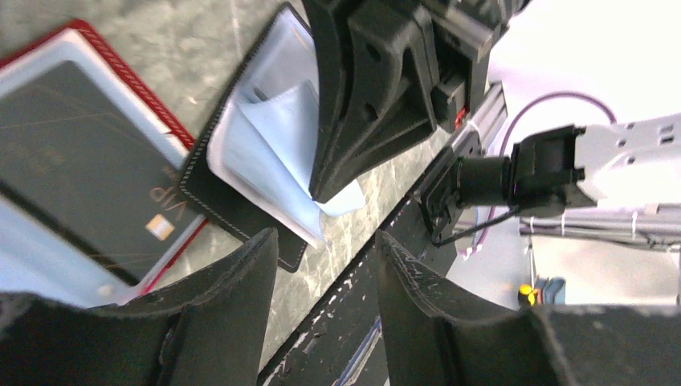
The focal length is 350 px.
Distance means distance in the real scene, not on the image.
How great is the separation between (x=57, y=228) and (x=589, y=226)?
30.55 inches

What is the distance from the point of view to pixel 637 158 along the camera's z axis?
29.5 cm

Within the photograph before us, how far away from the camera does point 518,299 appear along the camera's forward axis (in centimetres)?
69.1

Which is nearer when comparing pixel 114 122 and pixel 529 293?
pixel 114 122

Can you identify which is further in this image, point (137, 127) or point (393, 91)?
point (137, 127)

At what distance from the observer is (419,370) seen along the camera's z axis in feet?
0.218

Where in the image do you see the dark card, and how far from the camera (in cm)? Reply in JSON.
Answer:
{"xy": [80, 161], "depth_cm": 14.2}

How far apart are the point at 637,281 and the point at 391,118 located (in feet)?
3.312

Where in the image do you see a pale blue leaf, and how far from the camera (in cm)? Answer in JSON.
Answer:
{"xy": [282, 137], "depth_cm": 20.5}

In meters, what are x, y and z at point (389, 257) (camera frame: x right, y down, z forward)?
(0.016, 0.019, 0.108)

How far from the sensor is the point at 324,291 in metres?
0.266

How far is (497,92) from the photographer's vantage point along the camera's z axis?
61.5 cm

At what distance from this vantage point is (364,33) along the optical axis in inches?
4.52

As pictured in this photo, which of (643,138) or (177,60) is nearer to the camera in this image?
(177,60)

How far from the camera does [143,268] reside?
160 mm

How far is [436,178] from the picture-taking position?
16.08 inches

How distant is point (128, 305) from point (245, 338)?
0.037 meters

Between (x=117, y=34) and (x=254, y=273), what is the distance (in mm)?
137

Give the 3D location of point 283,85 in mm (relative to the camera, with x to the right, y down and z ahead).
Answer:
(-38, -75, 238)
